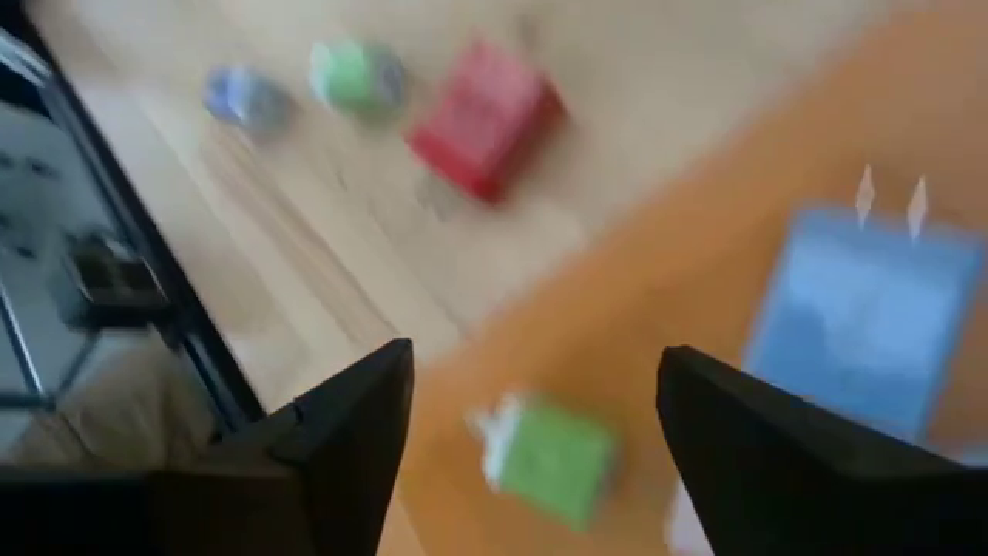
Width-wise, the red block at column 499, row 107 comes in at 43 mm.
